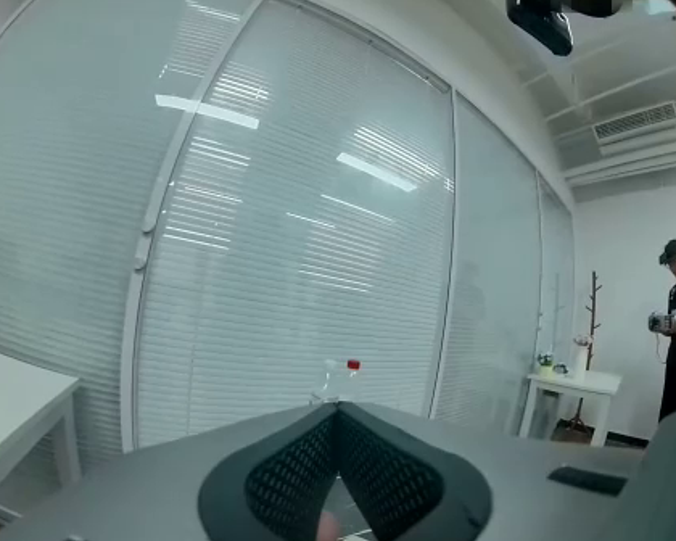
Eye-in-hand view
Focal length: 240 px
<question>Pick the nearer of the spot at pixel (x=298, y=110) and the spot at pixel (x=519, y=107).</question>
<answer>the spot at pixel (x=298, y=110)</answer>
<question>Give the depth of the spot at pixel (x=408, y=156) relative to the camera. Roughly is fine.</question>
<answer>94 cm</answer>
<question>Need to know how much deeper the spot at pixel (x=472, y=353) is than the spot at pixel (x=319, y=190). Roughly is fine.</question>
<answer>29 cm</answer>
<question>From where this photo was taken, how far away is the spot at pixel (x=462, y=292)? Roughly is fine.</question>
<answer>103 cm</answer>
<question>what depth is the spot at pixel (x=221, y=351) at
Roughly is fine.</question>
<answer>62 cm</answer>
